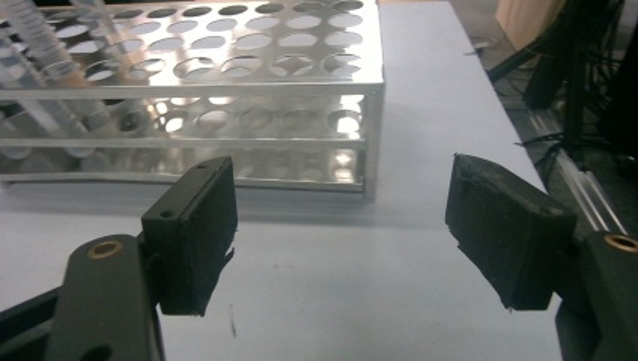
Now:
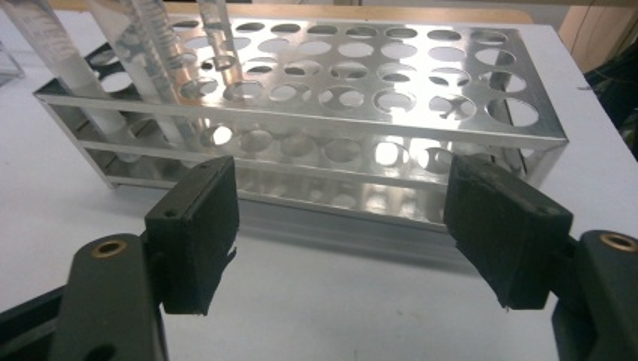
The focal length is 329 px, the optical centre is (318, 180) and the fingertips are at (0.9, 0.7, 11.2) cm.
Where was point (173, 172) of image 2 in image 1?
[81, 162]
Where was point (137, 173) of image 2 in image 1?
[29, 168]
